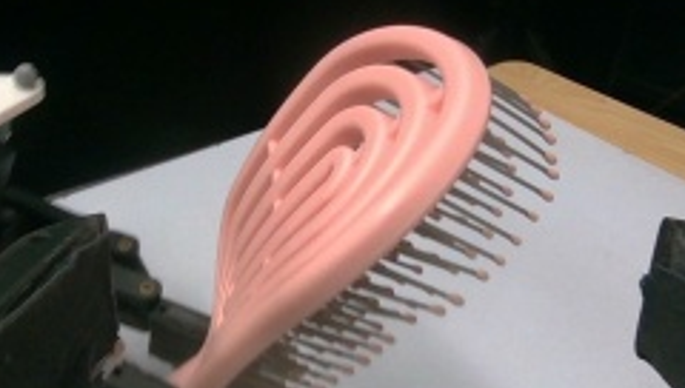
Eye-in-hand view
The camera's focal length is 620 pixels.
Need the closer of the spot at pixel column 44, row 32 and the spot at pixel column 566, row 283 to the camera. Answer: spot at pixel column 566, row 283
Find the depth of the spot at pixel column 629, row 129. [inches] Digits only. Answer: 21.3
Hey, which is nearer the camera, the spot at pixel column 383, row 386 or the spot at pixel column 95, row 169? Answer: spot at pixel column 383, row 386
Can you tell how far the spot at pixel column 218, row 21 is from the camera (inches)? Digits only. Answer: 43.4
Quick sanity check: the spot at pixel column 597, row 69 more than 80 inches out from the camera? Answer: no
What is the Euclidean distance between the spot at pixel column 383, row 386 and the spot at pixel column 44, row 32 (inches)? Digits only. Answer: 32.2
